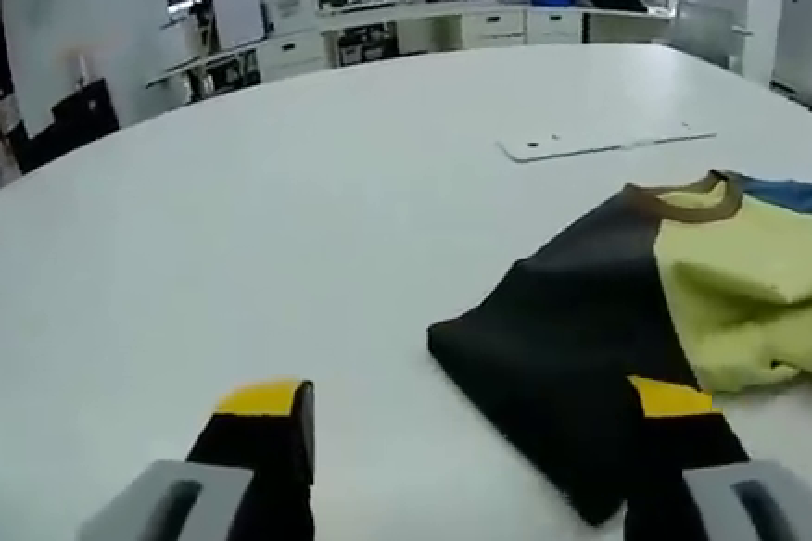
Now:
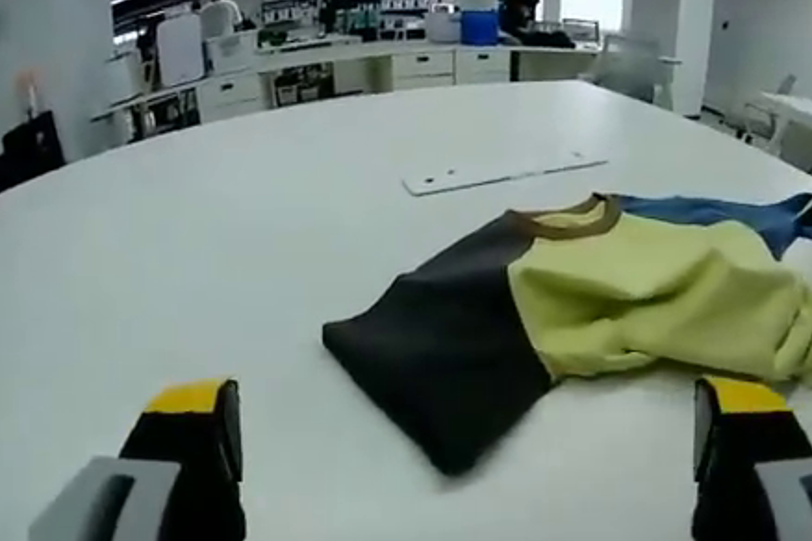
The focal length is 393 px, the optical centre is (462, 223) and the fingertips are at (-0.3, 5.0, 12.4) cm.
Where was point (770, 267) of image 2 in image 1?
out of view
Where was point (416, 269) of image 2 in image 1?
[534, 254]
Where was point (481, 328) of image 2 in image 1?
[622, 333]
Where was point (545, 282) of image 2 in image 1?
[695, 277]
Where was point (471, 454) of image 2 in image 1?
[617, 495]
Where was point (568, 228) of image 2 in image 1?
[695, 210]
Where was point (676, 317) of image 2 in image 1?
out of view
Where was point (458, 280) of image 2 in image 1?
[586, 270]
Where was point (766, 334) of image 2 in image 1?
out of view
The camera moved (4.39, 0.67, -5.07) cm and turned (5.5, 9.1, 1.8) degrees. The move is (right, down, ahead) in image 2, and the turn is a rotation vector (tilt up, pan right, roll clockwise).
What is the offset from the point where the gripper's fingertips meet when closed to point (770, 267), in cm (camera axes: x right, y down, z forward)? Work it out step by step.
Match in image 1: out of view, so can't triangulate
Estimated depth ≈ 20.0 cm
Right of the camera ≈ 20.4 cm
Down from the camera ≈ 2.9 cm
Offset = (right, down, depth) − fingertips = (20.4, 2.9, 20.0) − (-0.3, 5.0, 12.4) = (20.7, -2.1, 7.6) cm
Would closing now pinch that exact spot? no
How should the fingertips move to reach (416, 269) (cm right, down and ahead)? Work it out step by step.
Match in image 1: (534, 254)
Lens distortion: small
Without the rotation = (534, 254) rotated by (-5.5, -9.1, -1.8) degrees = (473, 290)
Parallax in x = 473 − 416 = 57 px
Pixels from centre = 473 − 462 = 11 px
Depth = (focal length × move right − pixels from centre × move ahead) ÷ parallax = (393 × 4.39 − 11 × (-5.07)) ÷ 57 = (1725.27 − (-55.77)) ÷ 57 = 1781.04 ÷ 57 = 31.2 cm
Right of the camera = (x − centre x) × depth ÷ focal length = (416 − 462) × 31.2 ÷ 393 = -3.7 cm
Down from the camera = (y − centre y) × depth ÷ focal length = (269 − 223) × 31.2 ÷ 393 = 3.7 cm
Offset = (right, down, depth) − fingertips = (-3.7, 3.7, 31.2) − (-0.3, 5.0, 12.4) = (-3.4, -1.3, 18.8) cm
Would closing now pinch that exact spot? no
